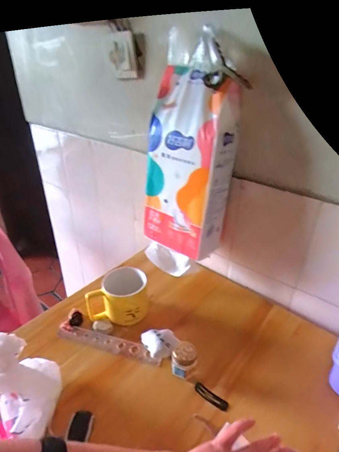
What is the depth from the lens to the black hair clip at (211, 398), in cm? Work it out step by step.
Opposite edges: (194, 385), (228, 409)
Physical span parallel to the image plane ~ 6.7 cm
Apparent span = sqrt((228 - 194)**2 + (409 - 385)**2) = 42 px
Focal length ~ 300 px
Depth = focal length * physical span / apparent span = 300 * 6.7 / 42 = 47.9 cm
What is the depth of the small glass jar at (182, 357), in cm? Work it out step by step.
Opposite edges: (183, 341), (183, 379)
Physical span parallel to the image plane ~ 6.3 cm
Apparent span = 379 - 341 = 38 px
Depth = focal length * physical span / apparent span = 300 * 6.3 / 38 = 49.7 cm
